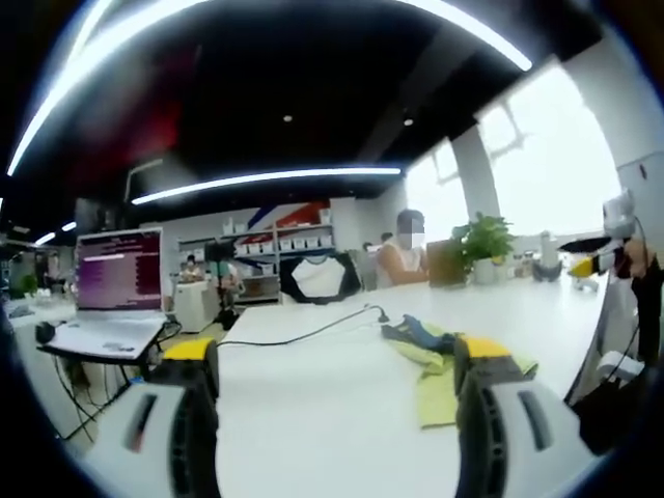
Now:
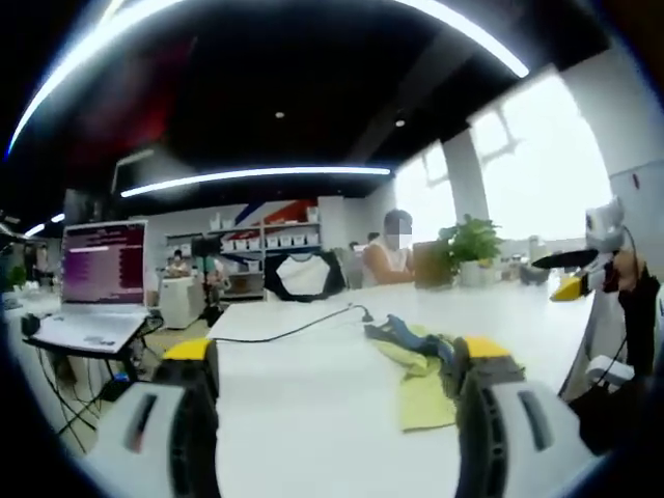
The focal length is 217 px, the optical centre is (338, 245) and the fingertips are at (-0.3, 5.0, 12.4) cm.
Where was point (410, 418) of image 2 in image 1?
[427, 415]
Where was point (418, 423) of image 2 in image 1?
[435, 420]
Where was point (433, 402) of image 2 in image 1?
[448, 399]
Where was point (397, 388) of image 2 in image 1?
[414, 387]
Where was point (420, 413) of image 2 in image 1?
[437, 410]
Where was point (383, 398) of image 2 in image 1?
[398, 397]
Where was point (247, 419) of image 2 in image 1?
[252, 420]
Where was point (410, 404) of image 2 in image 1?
[427, 401]
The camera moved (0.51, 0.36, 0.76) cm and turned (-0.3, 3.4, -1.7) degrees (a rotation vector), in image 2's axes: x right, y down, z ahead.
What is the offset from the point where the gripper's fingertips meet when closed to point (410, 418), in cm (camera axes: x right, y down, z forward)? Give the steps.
Same point in image 1: (427, 415)
Lens distortion: too large to triangulate
Depth by eye ≈ 20.9 cm
Right of the camera ≈ 9.6 cm
Down from the camera ≈ 23.0 cm
From the fingertips = (right, down, depth) - fingertips = (9.6, 23.0, 20.9) - (-0.3, 5.0, 12.4) = (9.9, 18.0, 8.5) cm
If I closed now, would that point be between the fingertips? no
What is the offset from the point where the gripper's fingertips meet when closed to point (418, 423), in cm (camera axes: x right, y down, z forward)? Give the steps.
Same point in image 1: (435, 420)
Lens distortion: too large to triangulate
Depth by eye ≈ 19.4 cm
Right of the camera ≈ 10.4 cm
Down from the camera ≈ 22.9 cm
From the fingertips = (right, down, depth) - fingertips = (10.4, 22.9, 19.4) - (-0.3, 5.0, 12.4) = (10.7, 17.9, 7.0) cm
If I closed now, would that point be between the fingertips? no
